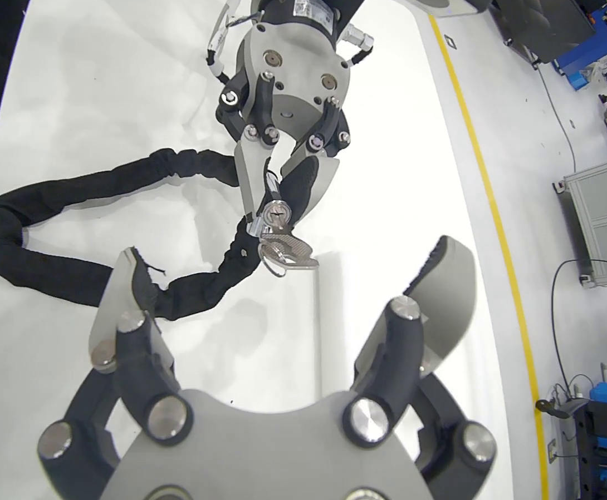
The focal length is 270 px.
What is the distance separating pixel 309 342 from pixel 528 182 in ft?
9.253

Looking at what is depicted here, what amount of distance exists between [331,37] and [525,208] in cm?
259.9

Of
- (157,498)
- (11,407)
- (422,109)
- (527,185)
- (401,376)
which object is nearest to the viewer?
(157,498)

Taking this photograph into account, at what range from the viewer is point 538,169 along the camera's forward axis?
2439mm

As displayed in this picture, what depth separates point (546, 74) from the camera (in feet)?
11.130

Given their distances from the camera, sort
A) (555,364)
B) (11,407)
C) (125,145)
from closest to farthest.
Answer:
(11,407) → (125,145) → (555,364)

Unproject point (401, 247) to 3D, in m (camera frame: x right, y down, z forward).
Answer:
(0.129, -0.003, 0.370)

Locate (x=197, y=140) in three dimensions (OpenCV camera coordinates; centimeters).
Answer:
(-11.2, -11.4, 26.3)

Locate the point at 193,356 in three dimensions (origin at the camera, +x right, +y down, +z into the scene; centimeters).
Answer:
(-9.9, 9.5, 23.1)

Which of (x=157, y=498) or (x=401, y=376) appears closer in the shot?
(x=157, y=498)

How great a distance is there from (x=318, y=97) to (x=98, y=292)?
0.215m

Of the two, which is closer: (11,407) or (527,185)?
(11,407)

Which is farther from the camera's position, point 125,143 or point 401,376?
point 125,143

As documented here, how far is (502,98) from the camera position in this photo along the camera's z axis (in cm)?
243.0

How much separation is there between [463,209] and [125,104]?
0.494 meters

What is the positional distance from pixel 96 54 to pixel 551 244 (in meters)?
3.007

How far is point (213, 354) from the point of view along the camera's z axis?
0.783ft

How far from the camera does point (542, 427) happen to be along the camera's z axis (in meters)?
1.658

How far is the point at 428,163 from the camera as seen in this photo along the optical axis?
435mm

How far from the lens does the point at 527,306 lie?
183.9 centimetres

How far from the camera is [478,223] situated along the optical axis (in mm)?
1732

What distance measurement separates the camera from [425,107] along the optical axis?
469 millimetres

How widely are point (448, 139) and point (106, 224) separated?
0.532 m
